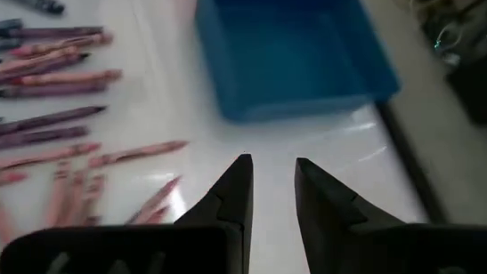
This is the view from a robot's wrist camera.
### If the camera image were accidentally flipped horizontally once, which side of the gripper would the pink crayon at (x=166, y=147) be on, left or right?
right

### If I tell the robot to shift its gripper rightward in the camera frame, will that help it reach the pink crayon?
no

